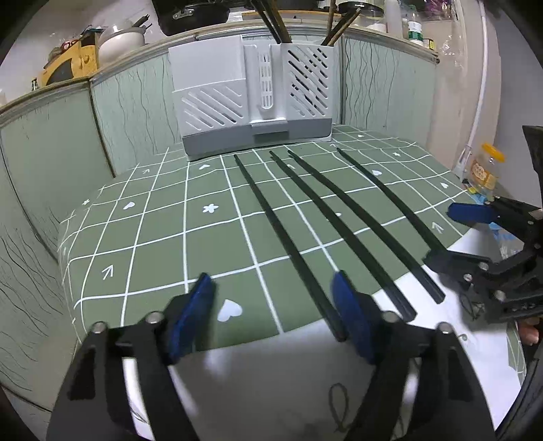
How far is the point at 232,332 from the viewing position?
0.328 ft

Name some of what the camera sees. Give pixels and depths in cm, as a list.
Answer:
- tabletop (153, 237): 15.9 cm
- white utensil holder (255, 98): 25.7 cm

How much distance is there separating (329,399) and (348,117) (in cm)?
73.6

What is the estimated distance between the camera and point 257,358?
88 millimetres

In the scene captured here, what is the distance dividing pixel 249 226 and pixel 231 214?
2.3cm

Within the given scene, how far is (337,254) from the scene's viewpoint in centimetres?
13.8

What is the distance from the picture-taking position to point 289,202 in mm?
185

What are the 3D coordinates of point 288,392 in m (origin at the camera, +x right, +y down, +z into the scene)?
(0.008, 0.077, 0.073)

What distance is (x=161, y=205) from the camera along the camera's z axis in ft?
0.641

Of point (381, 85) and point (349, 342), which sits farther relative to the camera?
point (381, 85)

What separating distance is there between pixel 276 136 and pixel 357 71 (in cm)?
49.8

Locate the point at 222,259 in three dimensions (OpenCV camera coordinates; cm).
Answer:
(-3.4, 2.4, 14.0)

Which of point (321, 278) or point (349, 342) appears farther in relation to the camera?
point (321, 278)

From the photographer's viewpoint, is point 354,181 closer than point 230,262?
No

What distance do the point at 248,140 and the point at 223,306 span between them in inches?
9.62

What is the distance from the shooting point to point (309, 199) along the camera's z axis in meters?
0.186

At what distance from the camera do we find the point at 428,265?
121 millimetres

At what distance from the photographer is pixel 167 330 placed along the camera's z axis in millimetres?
68
